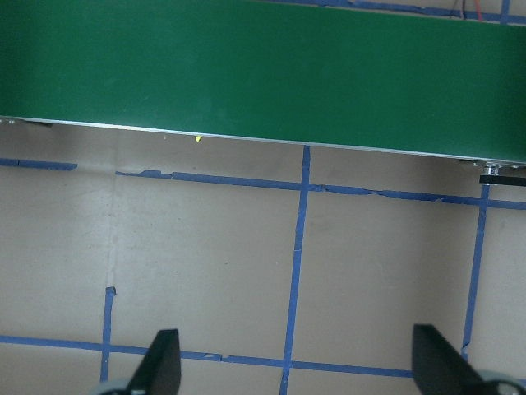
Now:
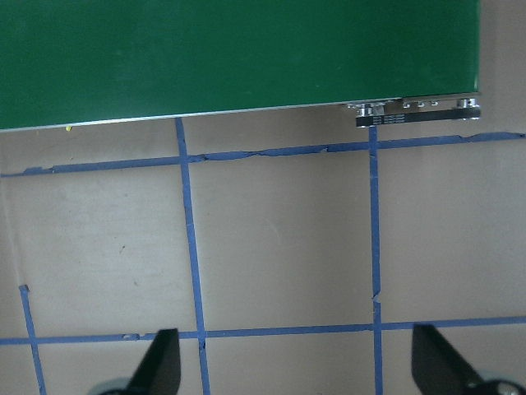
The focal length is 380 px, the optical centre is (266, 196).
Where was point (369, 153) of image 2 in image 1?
[479, 209]
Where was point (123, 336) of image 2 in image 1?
[205, 355]
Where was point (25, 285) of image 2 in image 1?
[113, 288]
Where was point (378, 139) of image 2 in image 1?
[489, 197]
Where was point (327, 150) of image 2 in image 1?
[442, 200]
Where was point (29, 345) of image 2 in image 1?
[100, 352]
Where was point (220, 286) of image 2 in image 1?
[315, 317]
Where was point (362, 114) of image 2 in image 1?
[489, 173]
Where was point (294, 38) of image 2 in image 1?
[452, 95]
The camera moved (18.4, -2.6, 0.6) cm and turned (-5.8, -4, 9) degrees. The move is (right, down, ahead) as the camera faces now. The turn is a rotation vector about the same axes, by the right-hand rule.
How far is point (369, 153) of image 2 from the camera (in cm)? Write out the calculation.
Match in image 1: (479, 209)
Lens distortion: small
With the camera's turn undone = (479, 209) rotated by (5.8, 4, -9) degrees = (513, 133)
Disparity in x = 513 - 369 = 144 px
Pixels from centre = 513 - 266 = 247 px
Depth = (focal length * move right - pixels from centre * move ahead) / disparity = (380 * 18.4 - 247 * 0.6) / 144 = (6992 - 148.2) / 144 = 6843.8 / 144 = 47.5 cm
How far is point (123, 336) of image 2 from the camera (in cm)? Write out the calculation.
Match in image 1: (205, 355)
Lens distortion: small
With the camera's turn undone = (205, 355) rotated by (5.8, 4, -9) degrees = (255, 316)
Disparity in x = 255 - 123 = 132 px
Pixels from centre = 255 - 266 = -11 px
Depth = (focal length * move right - pixels from centre * move ahead) / disparity = (380 * 18.4 - (-11) * 0.6) / 132 = (6992 - (-6.6)) / 132 = 6998.6 / 132 = 53.0 cm
